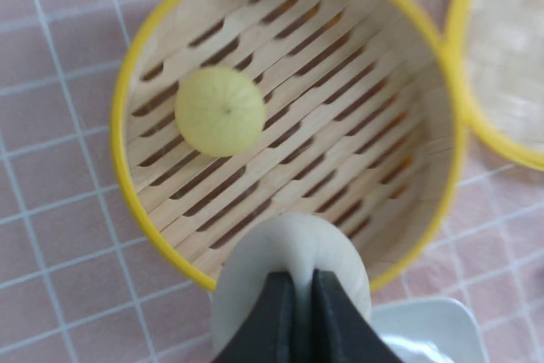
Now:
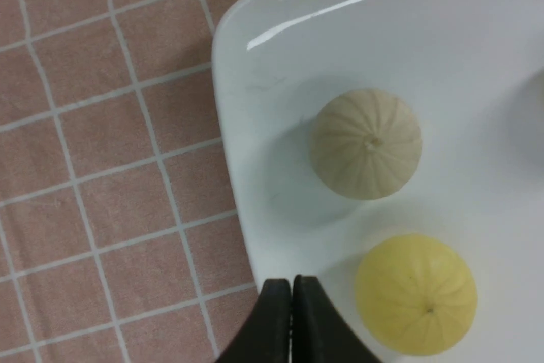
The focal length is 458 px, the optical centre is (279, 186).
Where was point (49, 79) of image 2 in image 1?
out of view
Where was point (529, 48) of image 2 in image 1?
out of view
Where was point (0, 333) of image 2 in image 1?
out of view
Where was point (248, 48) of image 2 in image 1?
out of view
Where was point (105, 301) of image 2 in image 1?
out of view
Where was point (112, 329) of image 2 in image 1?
out of view
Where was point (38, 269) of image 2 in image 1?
out of view
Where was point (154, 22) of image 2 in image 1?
out of view
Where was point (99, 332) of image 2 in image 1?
out of view
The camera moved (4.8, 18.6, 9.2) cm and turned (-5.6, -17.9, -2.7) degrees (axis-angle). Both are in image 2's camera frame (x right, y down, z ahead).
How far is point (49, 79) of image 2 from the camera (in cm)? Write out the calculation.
Same point in image 1: out of view, so can't triangulate
Depth ≈ 24.9 cm
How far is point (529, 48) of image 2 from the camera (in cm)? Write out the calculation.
Same point in image 1: out of view, so can't triangulate
Depth ≈ 22.3 cm
